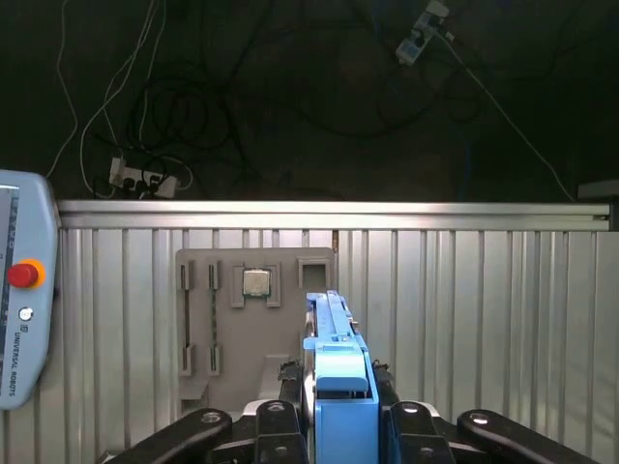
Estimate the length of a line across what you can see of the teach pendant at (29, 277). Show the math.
True size ~ 28.1 cm
Endpoints: (29, 173), (29, 398)
Apparent size = 398 - 173 = 225 px
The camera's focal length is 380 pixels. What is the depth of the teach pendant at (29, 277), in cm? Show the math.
Distance = focal length * true size / apparent size = 380 * 28.1 / 225 = 47.5 cm
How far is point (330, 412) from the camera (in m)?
0.124
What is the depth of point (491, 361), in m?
0.520
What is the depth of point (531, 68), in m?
1.334
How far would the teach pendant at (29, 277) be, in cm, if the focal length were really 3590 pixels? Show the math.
Distance = focal length * true size / apparent size = 3590 * 28.1 / 225 = 448.4 cm
